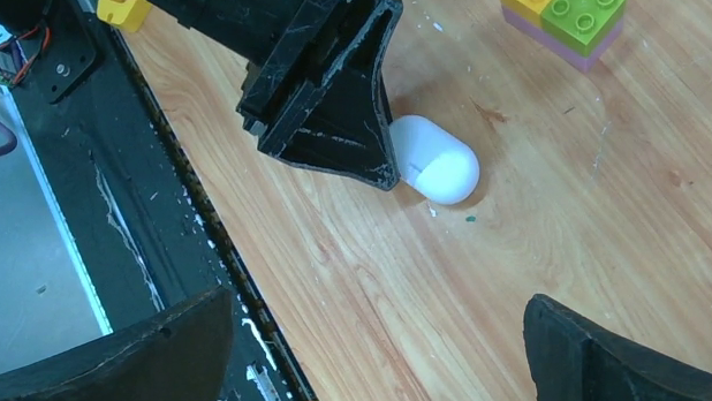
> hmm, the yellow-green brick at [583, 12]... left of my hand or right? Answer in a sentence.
In the photo, the yellow-green brick at [583, 12] is found to the right of the gripper.
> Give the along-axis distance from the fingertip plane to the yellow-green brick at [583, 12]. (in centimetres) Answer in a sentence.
The approach-axis offset between the TCP and the yellow-green brick at [583, 12] is 18.0 centimetres.
